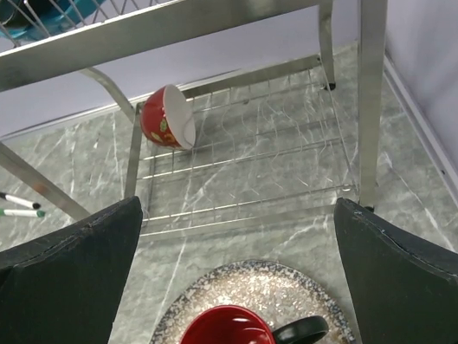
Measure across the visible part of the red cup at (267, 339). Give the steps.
Real span ≈ 14.5 cm
Edges: (181, 339), (318, 339)
Span in pixels = 318 − 181 = 137 px
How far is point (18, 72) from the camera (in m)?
0.27
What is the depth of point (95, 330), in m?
0.11
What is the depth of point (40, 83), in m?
0.73
